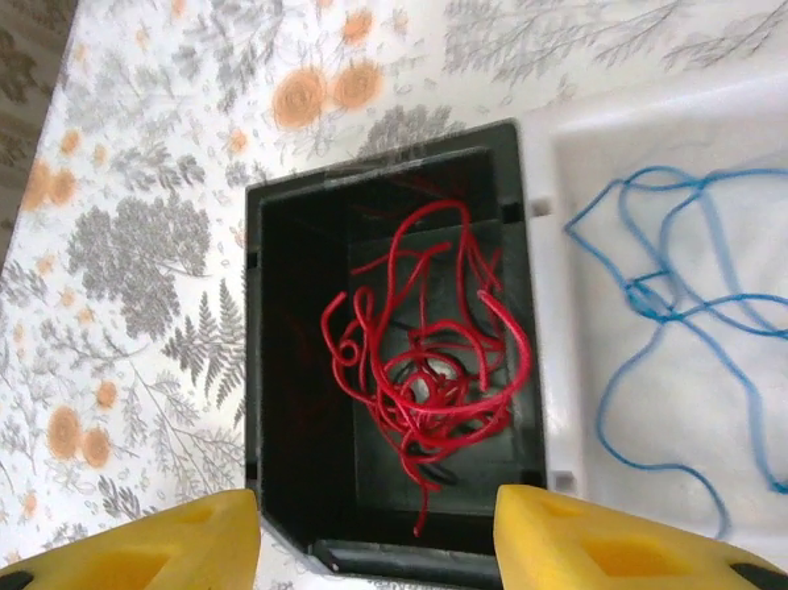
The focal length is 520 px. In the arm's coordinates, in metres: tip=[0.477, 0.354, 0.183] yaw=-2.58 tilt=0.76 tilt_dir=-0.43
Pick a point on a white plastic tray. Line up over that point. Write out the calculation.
White plastic tray: pixel (722, 119)
Where the gripper would land: (535, 447)
Error right in the picture ≈ 0.077 m
Error up in the picture ≈ 0.107 m
Picture right, in the arm's axes = (cos(yaw), sin(yaw)) = (cos(-2.58), sin(-2.58)) = (-0.846, -0.533)
Picture up, in the arm's axes = (-sin(yaw), cos(yaw)) = (0.533, -0.846)
Move = error right × picture right + error up × picture up = 0.077 × (-0.846, -0.533) + 0.107 × (0.533, -0.846) = (-0.008, -0.132) m
New position = tip + move = (0.477, 0.354) + (-0.008, -0.132) = (0.469, 0.222) m
Distance to move = √((-0.008)² + (-0.132)²) = 0.132 m
Lined up already (within 0.02 m)? 0.132 ≥ 0.02, so no
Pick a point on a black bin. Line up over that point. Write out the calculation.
Black bin: pixel (337, 497)
Where the gripper would land: (535, 447)
Error right in the picture ≈ -0.094 m
Error up in the picture ≈ -0.025 m
Picture right, in the arm's axes = (cos(yaw), sin(yaw)) = (cos(-2.58), sin(-2.58)) = (-0.846, -0.533)
Picture up, in the arm's axes = (-sin(yaw), cos(yaw)) = (0.533, -0.846)
Move = error right × picture right + error up × picture up = -0.094 × (-0.846, -0.533) + (-0.025) × (0.533, -0.846) = (0.066, 0.071) m
New position = tip + move = (0.477, 0.354) + (0.066, 0.071) = (0.543, 0.425) m
Distance to move = √(0.066² + 0.071²) = 0.097 m
Lined up already (within 0.02 m)? 0.097 ≥ 0.02, so no
